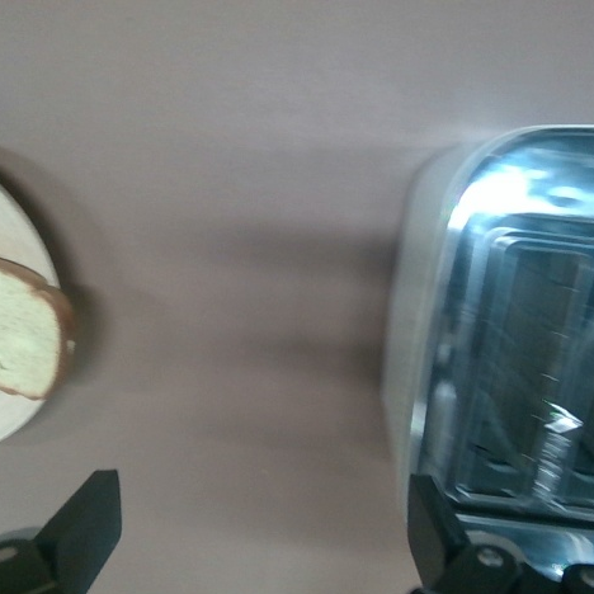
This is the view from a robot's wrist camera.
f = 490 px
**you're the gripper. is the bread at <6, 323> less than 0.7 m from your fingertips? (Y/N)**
Y

